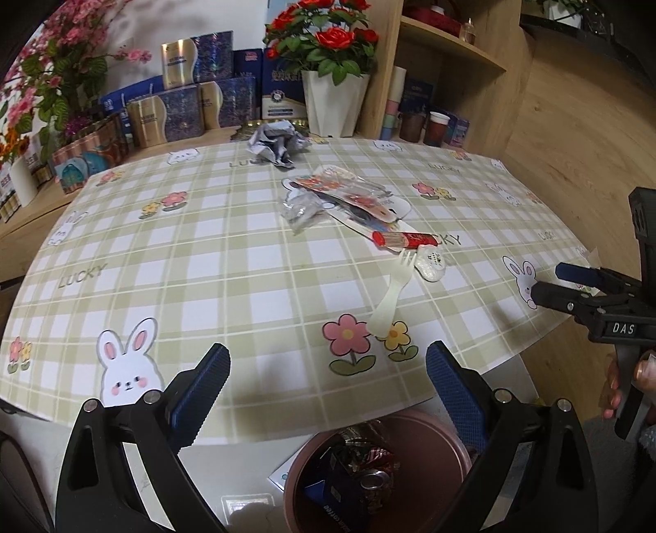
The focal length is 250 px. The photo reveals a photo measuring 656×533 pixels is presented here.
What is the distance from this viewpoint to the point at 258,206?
317 millimetres

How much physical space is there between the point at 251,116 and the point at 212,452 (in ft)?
3.176

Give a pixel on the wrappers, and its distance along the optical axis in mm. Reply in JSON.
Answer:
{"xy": [348, 197], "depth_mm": 313}

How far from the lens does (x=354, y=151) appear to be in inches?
19.16

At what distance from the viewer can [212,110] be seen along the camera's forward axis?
0.600 m

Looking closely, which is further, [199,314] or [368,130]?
[368,130]

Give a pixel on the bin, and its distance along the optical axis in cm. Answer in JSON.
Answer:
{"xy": [422, 430], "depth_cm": 30.6}

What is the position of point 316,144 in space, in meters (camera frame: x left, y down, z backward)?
(0.020, -0.273, -0.491)

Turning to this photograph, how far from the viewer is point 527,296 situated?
0.258 meters

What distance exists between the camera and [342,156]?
457mm

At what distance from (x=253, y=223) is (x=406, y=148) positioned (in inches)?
18.09

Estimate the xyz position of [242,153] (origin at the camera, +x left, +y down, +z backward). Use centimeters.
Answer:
(16.4, -23.3, -43.8)

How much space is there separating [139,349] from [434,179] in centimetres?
53.0

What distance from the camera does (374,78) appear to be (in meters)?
0.504

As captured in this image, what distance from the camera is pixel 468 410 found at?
65 mm

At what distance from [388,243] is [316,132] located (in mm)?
500

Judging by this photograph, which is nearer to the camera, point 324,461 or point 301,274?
point 301,274

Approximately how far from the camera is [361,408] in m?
0.165

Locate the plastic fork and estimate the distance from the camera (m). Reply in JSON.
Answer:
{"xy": [391, 292], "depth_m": 0.241}

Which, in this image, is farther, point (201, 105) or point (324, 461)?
point (201, 105)
